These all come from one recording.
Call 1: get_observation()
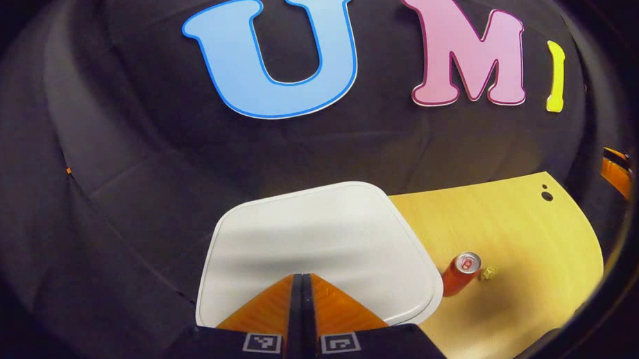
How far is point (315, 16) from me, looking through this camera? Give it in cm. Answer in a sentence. Point (315, 16) appears at a camera distance of 28.7 centimeters.
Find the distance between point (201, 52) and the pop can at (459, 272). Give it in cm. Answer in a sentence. Between point (201, 52) and the pop can at (459, 272), the distance is 66.3 centimeters.
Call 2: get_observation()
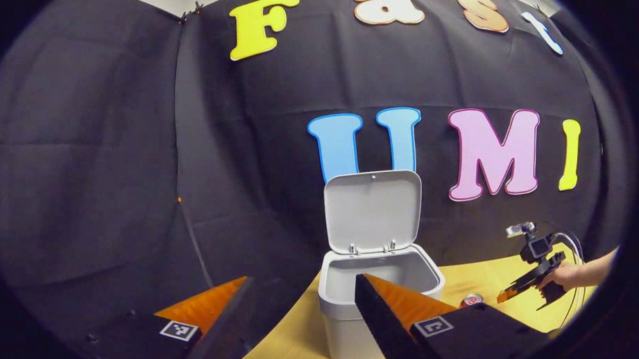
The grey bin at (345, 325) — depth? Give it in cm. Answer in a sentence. From the look of it, the grey bin at (345, 325) is 30.5 centimeters from the camera.
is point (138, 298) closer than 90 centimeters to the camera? yes
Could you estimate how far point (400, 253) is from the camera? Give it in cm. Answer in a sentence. Point (400, 253) has a depth from the camera of 45.7 centimeters.
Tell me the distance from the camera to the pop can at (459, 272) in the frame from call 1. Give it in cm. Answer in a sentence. The depth at the pop can at (459, 272) in the frame from call 1 is 30.6 centimeters.
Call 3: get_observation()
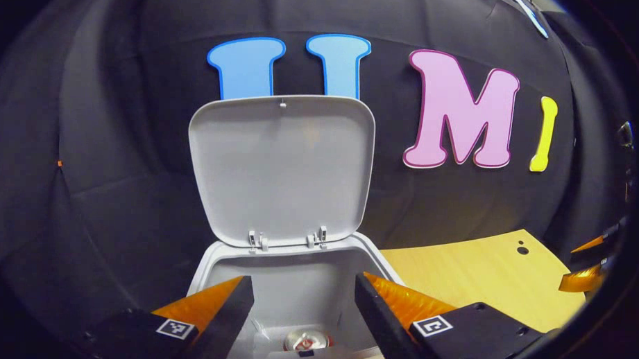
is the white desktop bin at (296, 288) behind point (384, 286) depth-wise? yes
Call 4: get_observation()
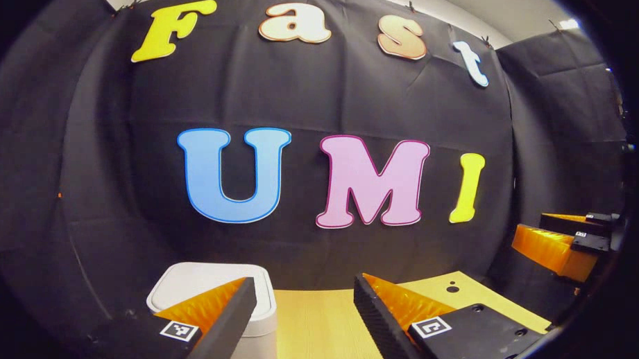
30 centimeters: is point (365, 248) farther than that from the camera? yes
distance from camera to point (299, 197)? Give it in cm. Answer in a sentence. The camera sees point (299, 197) at a depth of 64.3 centimeters.
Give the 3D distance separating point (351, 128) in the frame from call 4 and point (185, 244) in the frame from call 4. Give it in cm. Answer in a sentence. In the real scene, point (351, 128) in the frame from call 4 and point (185, 244) in the frame from call 4 are separated by 69.0 centimeters, point to point.
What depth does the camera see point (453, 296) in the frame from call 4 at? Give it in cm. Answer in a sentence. From where the picture was taken, point (453, 296) in the frame from call 4 is about 62.7 centimeters away.
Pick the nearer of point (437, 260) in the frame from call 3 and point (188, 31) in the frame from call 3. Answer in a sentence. Of point (437, 260) in the frame from call 3 and point (188, 31) in the frame from call 3, the camera is closer to point (188, 31) in the frame from call 3.
